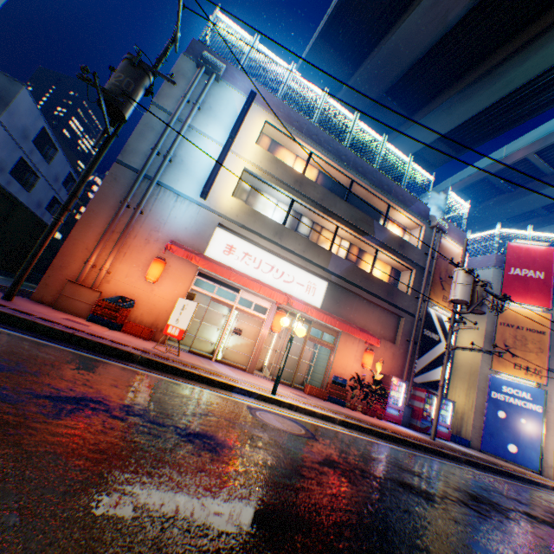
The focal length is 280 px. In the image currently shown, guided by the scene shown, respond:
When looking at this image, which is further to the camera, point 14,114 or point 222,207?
point 14,114

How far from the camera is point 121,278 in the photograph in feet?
33.3

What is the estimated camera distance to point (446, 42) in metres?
20.2

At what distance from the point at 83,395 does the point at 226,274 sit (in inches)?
303

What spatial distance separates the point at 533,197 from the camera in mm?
26484

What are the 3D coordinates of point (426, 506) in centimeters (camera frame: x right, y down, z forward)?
(198, 304, 367)

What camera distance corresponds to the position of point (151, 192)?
10.6 m

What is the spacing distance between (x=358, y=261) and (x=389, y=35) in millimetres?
17379

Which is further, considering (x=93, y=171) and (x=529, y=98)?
(x=529, y=98)

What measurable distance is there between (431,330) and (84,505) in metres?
17.6

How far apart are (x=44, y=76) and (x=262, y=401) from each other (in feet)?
302

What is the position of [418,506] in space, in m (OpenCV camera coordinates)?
(1.82, 2.95, 3.56)

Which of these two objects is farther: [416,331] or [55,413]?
[416,331]

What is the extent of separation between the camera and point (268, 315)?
12375 mm

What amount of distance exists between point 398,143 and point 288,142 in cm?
1832

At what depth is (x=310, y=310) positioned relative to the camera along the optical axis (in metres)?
12.0

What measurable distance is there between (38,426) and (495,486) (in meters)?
10.3

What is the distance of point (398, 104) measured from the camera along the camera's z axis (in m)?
25.4

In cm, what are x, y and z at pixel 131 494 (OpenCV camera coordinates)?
(-94, 141, 179)

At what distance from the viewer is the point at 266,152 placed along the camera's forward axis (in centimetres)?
1323

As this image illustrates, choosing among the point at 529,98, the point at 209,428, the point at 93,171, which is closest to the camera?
the point at 209,428

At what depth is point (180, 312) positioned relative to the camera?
865 cm

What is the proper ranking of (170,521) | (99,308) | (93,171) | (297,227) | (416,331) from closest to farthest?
(170,521)
(93,171)
(99,308)
(297,227)
(416,331)
